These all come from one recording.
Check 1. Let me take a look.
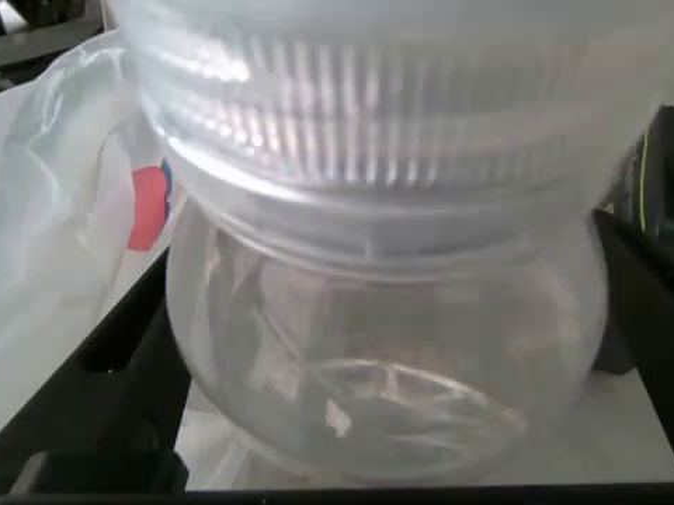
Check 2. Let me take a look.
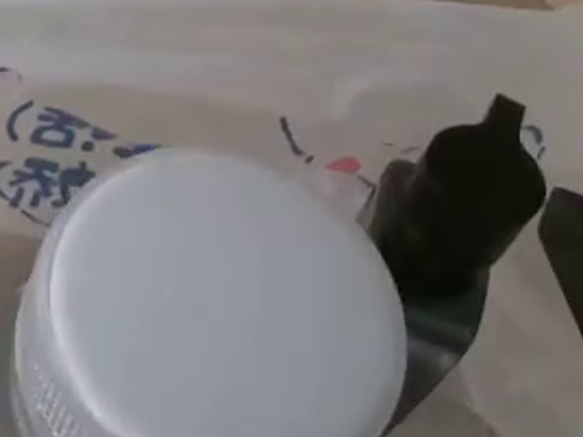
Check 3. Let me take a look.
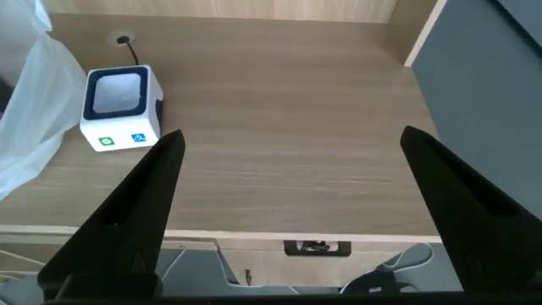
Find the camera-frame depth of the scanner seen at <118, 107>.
approx. 15.2 inches
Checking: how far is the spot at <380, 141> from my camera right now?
approx. 17.5 inches
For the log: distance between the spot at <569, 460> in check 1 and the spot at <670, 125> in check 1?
approx. 5.1 inches
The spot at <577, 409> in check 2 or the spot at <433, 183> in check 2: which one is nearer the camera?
the spot at <433, 183> in check 2
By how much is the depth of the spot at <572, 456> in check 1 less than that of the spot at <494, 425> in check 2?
3.6 inches
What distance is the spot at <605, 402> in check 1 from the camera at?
approx. 7.3 inches
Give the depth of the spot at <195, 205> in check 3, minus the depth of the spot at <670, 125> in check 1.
9.9 inches
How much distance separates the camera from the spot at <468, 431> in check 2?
approx. 10.7 inches
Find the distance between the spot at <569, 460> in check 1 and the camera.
approx. 6.9 inches
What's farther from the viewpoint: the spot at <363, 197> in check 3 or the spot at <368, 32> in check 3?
the spot at <368, 32> in check 3
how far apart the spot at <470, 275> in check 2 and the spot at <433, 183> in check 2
approx. 1.0 inches
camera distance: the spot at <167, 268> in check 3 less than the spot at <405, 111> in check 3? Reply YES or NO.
NO
